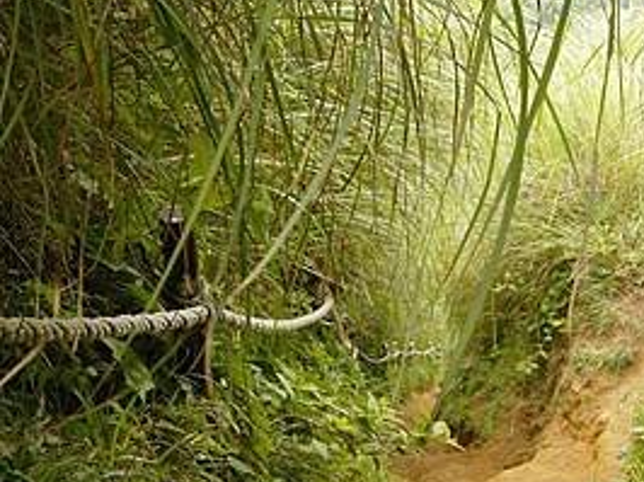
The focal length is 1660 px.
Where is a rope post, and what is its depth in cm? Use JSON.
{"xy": [185, 294], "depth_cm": 370.5}
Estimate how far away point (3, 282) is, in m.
3.085
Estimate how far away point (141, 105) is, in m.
2.979
